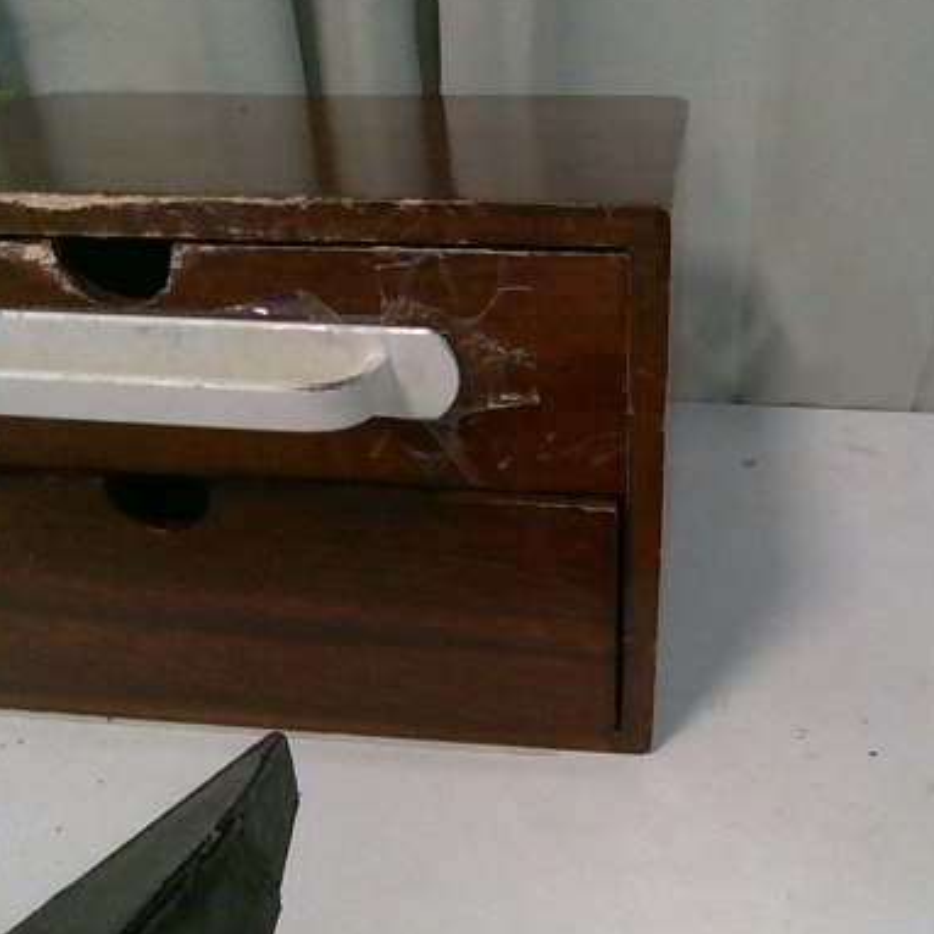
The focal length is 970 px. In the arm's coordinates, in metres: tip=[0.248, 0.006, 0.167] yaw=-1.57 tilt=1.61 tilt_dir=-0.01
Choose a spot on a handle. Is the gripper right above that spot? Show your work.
Handle: pixel (147, 367)
Spot straight below the gripper: below the picture
Gap right in the picture ≈ -0.147 m
Gap up in the picture ≈ 0.212 m
Picture right, in the arm's axes = (cos(yaw), sin(yaw)) = (cos(-1.57), sin(-1.57)) = (0.001, -1.000)
Picture up, in the arm's axes = (-sin(yaw), cos(yaw)) = (1.000, 0.001)
Move = gap right * picture right + gap up * picture up = -0.147 * (0.001, -1.000) + 0.212 * (1.000, 0.001) = (0.212, 0.147) m
Goal = tip + move = (0.248, 0.006) + (0.212, 0.147) = (0.460, 0.153) m
Length of the move = sqrt(0.212^2 + 0.147^2) = 0.258 m
Lined up (within 0.02 m)? 0.258 >= 0.02, so no
